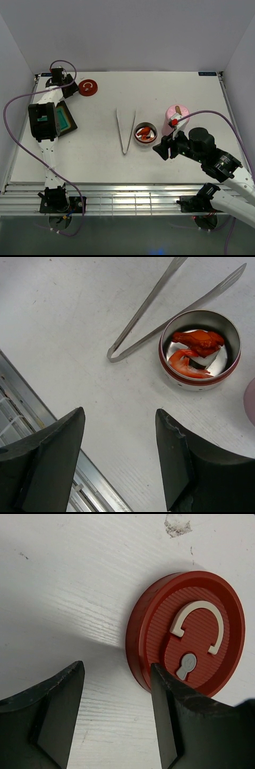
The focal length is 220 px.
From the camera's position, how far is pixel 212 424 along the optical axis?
0.322 metres

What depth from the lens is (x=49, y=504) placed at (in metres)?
0.085

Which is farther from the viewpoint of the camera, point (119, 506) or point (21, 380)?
point (21, 380)

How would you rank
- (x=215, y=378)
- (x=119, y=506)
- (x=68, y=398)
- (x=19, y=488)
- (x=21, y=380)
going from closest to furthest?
(x=19, y=488) → (x=215, y=378) → (x=119, y=506) → (x=68, y=398) → (x=21, y=380)

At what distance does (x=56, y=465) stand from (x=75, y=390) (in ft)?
0.966

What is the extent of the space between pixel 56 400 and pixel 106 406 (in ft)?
0.307

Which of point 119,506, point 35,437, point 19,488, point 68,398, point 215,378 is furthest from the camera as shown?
point 68,398

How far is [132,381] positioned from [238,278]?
26.3 cm

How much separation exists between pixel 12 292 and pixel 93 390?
306 mm

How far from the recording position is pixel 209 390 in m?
0.338

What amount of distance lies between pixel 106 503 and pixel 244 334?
13.63 inches

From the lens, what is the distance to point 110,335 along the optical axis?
39.8cm

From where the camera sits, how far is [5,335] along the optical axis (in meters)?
0.444

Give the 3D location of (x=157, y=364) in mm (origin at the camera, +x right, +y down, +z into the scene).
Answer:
(51, -34, 366)

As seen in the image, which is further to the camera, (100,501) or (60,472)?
(100,501)

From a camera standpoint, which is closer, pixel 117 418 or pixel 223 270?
pixel 117 418

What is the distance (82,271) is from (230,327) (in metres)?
0.323

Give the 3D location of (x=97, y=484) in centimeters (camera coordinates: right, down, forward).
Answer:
(-4.8, 15.8, 33.4)

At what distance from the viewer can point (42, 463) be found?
0.254ft

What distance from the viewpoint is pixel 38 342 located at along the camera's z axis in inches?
16.70

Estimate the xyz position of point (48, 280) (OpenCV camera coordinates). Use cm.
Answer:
(-17.0, -22.3, 46.5)

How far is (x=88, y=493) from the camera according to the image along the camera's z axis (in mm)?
331

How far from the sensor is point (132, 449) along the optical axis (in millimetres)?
334
